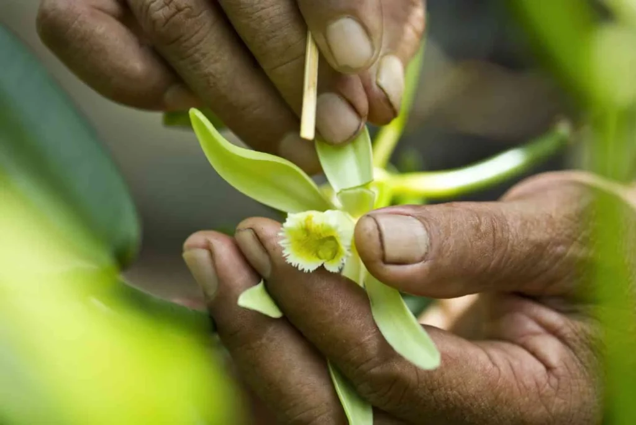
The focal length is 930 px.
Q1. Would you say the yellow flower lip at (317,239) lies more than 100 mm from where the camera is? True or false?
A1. true

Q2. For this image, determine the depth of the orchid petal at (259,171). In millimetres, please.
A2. Approximately 235 mm.

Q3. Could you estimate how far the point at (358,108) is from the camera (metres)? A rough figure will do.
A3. That's 0.25 m.

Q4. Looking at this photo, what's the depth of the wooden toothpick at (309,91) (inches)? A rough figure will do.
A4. Looks like 9 in.

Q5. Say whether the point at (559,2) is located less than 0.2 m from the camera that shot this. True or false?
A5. true

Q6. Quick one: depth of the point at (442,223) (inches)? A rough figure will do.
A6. 9 in.

